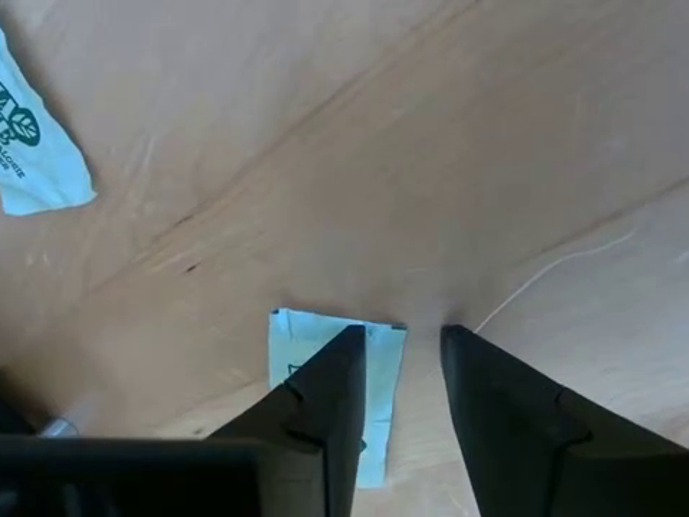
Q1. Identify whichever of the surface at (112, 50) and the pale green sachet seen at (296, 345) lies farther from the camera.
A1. That would be the pale green sachet seen at (296, 345).

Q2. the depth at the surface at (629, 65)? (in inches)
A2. It's 2.8 in away.

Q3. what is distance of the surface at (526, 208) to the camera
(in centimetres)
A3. Depth: 8.7 cm.

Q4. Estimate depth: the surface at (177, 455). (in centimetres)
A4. Looks like 3.4 cm.

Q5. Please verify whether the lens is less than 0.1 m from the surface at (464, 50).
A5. yes

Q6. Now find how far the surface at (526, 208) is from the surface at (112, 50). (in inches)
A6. It's about 3.5 in.

